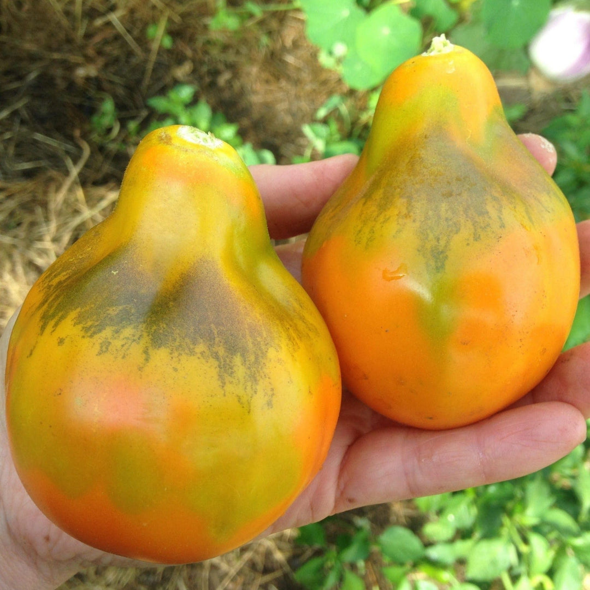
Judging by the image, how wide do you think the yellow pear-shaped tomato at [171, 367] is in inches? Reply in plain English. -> roughly 2.9 in
